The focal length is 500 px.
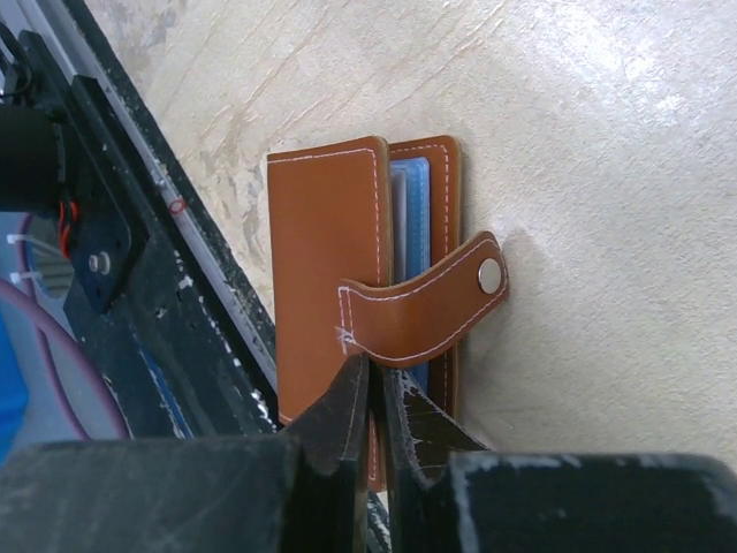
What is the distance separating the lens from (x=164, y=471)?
0.106 feet

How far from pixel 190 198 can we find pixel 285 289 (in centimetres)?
11.1

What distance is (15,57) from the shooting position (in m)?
0.35

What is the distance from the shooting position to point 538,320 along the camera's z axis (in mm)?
141

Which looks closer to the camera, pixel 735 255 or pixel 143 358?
pixel 735 255

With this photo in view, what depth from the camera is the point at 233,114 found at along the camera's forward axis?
0.22 meters

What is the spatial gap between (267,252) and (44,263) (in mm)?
243

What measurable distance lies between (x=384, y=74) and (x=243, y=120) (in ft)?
0.26

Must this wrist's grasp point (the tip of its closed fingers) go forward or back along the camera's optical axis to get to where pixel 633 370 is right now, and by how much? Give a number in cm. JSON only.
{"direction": "back", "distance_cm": 2.2}

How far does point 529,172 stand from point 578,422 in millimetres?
71

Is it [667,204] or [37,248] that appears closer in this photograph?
[667,204]

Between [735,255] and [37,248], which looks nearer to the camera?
[735,255]

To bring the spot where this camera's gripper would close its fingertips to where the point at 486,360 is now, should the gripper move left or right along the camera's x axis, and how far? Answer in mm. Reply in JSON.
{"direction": "right", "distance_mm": 33}

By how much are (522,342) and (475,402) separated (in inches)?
1.03

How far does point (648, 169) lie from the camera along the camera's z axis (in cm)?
12.0

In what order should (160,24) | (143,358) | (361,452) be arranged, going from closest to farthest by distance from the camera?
(361,452) → (160,24) → (143,358)

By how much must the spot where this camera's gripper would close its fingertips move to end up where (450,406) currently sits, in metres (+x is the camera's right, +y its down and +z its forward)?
(0.022, 0.011, 0.004)

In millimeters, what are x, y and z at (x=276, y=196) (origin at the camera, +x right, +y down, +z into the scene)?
(-30, -27, 167)

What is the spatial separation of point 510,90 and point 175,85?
0.591 feet

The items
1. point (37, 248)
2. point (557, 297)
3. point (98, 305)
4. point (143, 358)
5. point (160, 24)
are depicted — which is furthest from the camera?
point (37, 248)

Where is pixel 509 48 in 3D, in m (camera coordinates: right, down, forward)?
(0.040, -0.064, 0.140)

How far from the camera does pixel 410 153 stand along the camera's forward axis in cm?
15.4

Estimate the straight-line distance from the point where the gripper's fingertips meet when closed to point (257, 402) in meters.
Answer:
0.10

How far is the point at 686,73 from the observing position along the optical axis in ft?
0.37

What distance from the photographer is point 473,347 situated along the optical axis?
155 millimetres

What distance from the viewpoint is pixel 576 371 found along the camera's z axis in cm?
13.5

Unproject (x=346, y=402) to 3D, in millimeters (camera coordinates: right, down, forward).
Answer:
(-4, 25, 101)
